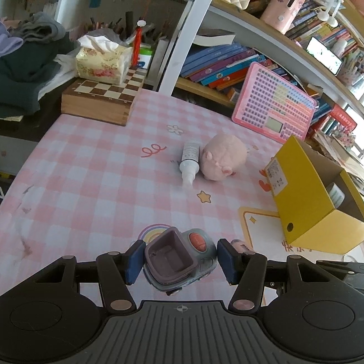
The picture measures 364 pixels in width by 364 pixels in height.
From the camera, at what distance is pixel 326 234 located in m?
0.321

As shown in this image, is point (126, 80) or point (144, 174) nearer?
point (144, 174)

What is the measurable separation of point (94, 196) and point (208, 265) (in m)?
0.201

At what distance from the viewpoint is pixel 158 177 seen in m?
0.342

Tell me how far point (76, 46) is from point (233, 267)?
1.899ft

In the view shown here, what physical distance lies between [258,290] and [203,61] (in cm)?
68.8

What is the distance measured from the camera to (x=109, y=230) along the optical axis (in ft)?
0.811

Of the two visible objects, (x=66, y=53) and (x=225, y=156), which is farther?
(x=66, y=53)

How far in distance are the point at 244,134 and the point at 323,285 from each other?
1.921ft

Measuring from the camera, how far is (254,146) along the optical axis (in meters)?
0.569

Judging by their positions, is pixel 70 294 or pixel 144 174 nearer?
pixel 70 294

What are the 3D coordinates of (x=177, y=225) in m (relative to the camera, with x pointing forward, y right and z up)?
(0.291, -0.007, -0.062)

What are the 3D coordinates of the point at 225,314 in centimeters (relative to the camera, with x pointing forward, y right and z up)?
(5.3, 1.3, -4.0)

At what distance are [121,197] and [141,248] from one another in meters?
0.174

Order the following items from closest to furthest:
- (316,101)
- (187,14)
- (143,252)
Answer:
(143,252) → (187,14) → (316,101)

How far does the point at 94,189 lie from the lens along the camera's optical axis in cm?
28.0

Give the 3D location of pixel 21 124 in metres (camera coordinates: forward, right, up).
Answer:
(0.300, -0.304, 0.115)

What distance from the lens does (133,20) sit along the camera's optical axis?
53.8 centimetres

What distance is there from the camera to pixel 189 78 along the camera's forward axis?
2.105 feet

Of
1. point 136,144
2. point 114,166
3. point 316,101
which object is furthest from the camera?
point 316,101

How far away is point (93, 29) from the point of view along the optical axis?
526 mm

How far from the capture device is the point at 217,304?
5.8 cm

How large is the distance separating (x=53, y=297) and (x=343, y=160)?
35.44 inches
